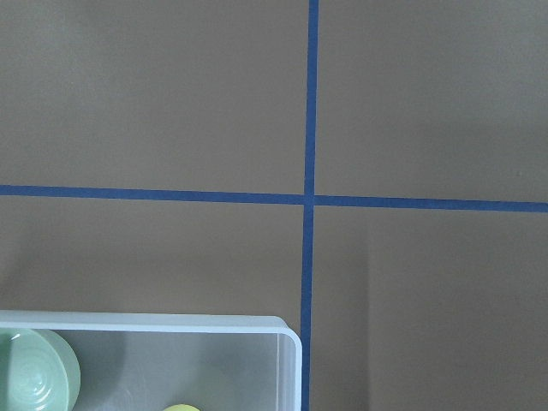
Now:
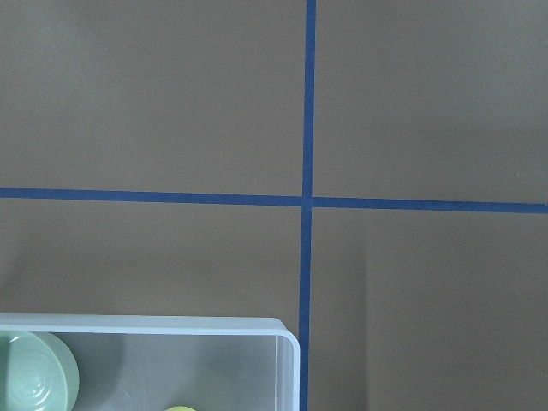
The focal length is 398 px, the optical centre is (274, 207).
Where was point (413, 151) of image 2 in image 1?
[416, 149]
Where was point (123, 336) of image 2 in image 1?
[125, 334]
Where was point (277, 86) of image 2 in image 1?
[280, 84]
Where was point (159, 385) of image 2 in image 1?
[161, 383]
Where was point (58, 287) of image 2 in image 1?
[60, 285]
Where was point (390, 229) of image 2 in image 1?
[392, 228]
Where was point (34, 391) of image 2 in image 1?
[35, 389]
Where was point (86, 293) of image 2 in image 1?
[87, 291]
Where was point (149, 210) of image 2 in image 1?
[151, 208]
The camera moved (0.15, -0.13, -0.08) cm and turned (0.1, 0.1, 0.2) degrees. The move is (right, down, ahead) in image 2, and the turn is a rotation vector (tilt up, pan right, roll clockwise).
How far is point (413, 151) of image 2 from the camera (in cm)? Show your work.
In image 1: (416, 149)
Lens distortion: small
Without the rotation = (416, 149) rotated by (-0.1, -0.1, -0.2) degrees = (415, 149)
Disparity in x = 415 - 413 = 2 px, too small to triangulate
Depth by eye: about 39.5 cm
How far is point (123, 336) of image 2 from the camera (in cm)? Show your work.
In image 1: (125, 334)
Lens distortion: small
Without the rotation = (125, 334) rotated by (-0.1, -0.1, -0.2) degrees = (125, 335)
Disparity in x = 125 - 123 = 2 px, too small to triangulate
Depth by eye: about 37.7 cm
